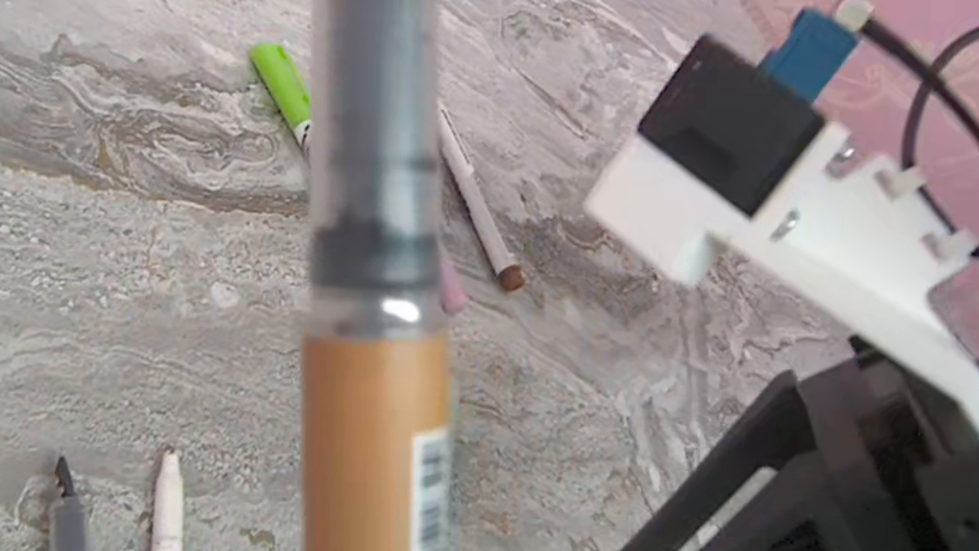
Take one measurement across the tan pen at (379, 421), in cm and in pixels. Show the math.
True span ≈ 1.1 cm
Edges: (304, 420), (447, 422)
Apparent span = √((447 − 304)² + (422 − 420)²) = 143 px
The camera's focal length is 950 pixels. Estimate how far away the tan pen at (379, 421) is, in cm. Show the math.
Depth = focal length × true span / apparent span = 950 × 1.1 / 143 = 7.3 cm
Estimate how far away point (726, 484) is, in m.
0.247
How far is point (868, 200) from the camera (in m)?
0.211
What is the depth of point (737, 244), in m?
0.202
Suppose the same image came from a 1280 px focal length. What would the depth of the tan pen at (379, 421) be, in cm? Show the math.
Depth = focal length × true span / apparent span = 1280 × 1.1 / 143 = 9.8 cm
